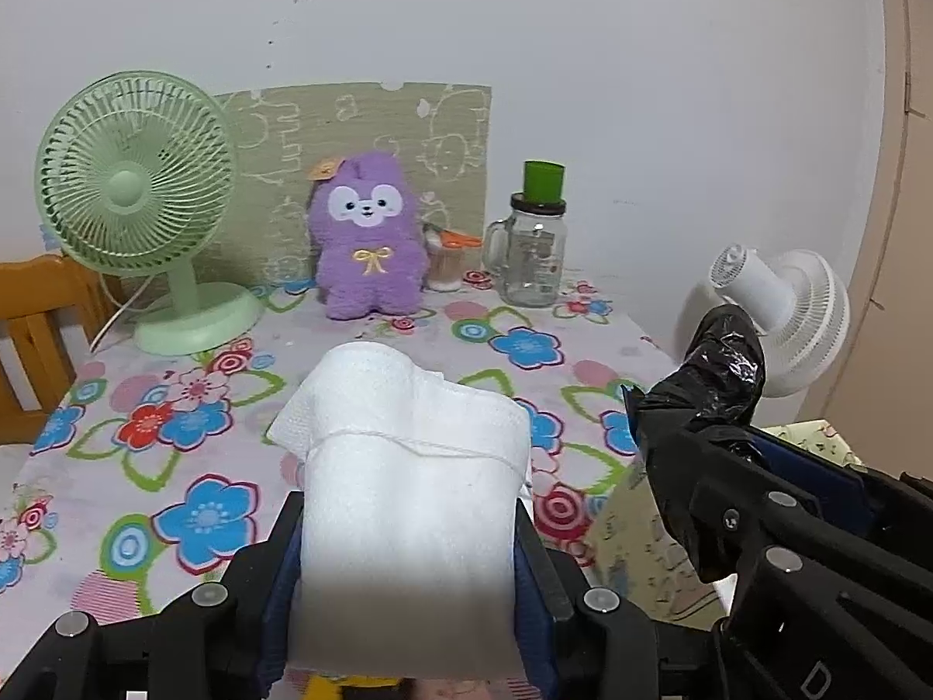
Question: Sorting objects by depth in ascending order, with depth measured from the camera, which comes first, the purple plush toy or the green fan?
Answer: the green fan

Question: Is the left half of the image free of the green fan?
Answer: no

Question: A crop window is centered on the green lid. To re-center it on the purple plush toy, which way should it slide, right or left?
Answer: left

Question: Which of the purple plush toy or the green fan could a straight wire from the camera reach using the shorter length?
Answer: the green fan

